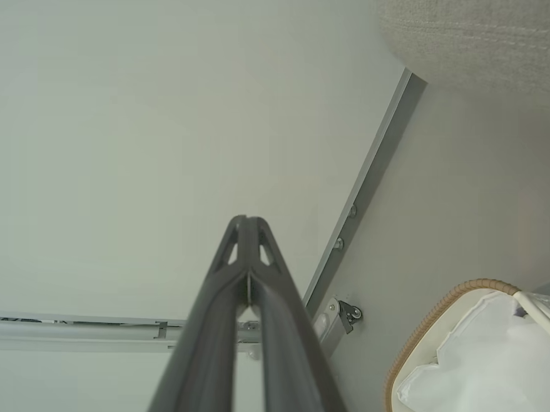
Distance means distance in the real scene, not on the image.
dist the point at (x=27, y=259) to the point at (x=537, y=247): 0.967 metres
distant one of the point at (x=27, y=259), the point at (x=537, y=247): the point at (x=27, y=259)
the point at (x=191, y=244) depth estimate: 0.742 metres
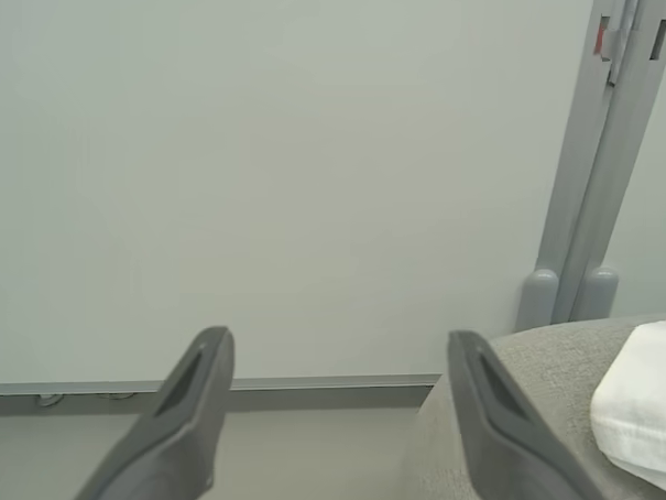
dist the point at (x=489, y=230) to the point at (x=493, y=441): 0.544 metres
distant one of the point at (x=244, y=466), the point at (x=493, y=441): the point at (x=244, y=466)
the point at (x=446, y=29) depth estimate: 0.507 metres
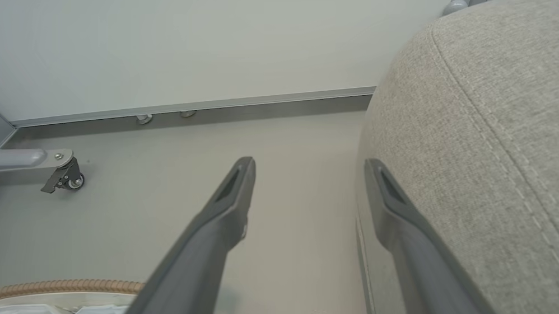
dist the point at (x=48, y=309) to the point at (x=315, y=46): 0.512 metres
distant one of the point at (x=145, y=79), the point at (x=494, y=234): the point at (x=145, y=79)
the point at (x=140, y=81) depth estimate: 0.549 metres
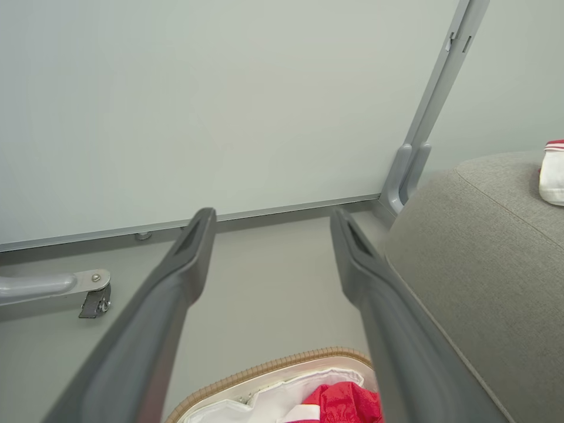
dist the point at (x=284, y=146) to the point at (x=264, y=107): 0.103 metres
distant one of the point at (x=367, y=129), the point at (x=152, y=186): the point at (x=367, y=129)
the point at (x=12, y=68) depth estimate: 0.360 metres
